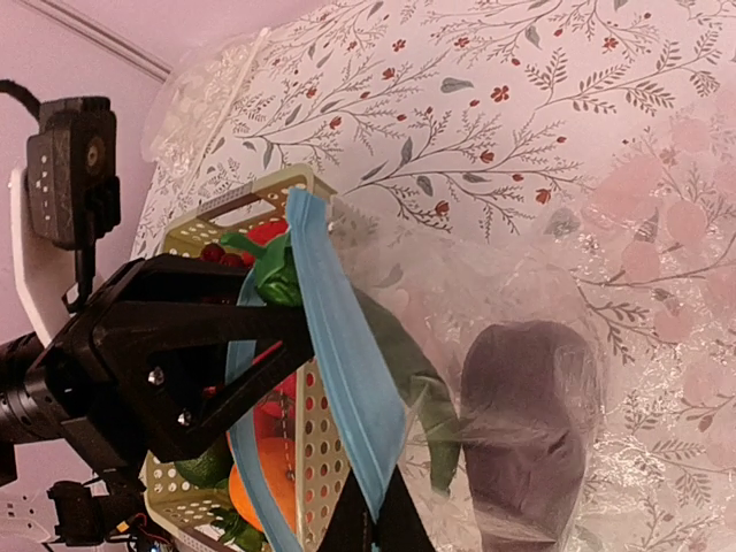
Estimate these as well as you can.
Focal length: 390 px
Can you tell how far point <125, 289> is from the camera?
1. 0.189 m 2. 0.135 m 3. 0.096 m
2. 0.135 m

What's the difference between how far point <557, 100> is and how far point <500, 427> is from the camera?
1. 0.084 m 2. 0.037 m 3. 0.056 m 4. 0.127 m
2. 0.037 m

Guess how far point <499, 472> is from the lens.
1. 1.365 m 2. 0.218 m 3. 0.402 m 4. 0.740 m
2. 0.218 m

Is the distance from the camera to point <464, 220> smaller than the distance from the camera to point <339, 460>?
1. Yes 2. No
2. No

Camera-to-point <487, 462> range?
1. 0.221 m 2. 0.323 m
1. 0.221 m

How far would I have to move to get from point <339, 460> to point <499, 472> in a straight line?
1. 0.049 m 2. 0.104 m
2. 0.104 m

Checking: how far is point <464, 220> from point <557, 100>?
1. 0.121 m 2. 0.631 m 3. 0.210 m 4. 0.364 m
1. 0.121 m

